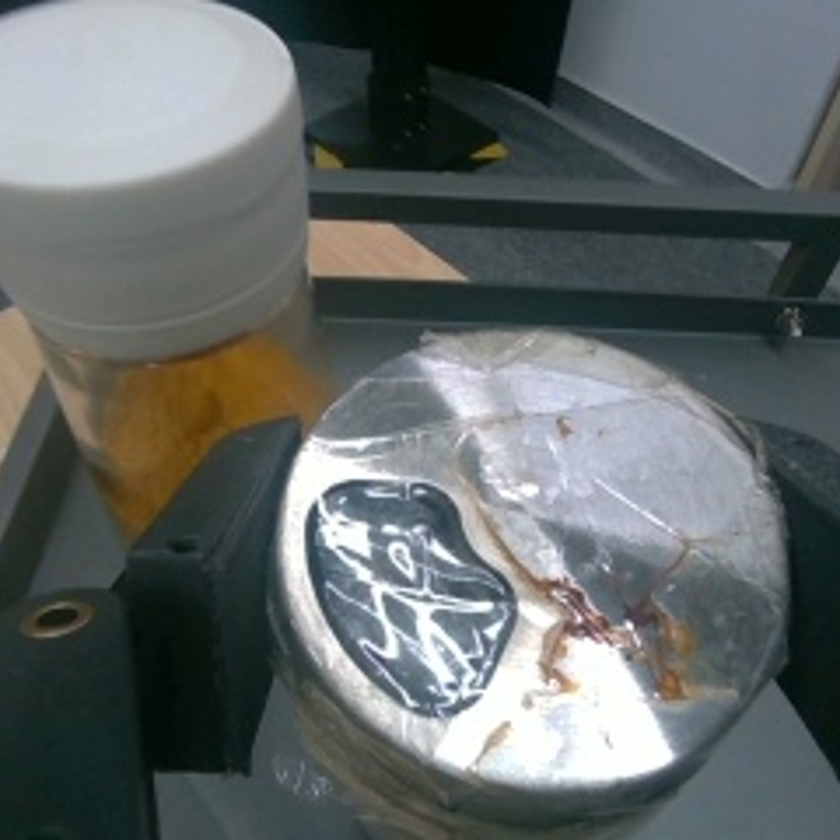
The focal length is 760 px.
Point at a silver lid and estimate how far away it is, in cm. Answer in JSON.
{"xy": [533, 572], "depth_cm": 7.9}
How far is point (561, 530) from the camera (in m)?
0.081
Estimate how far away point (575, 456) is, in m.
0.086
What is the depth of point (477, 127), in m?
1.528
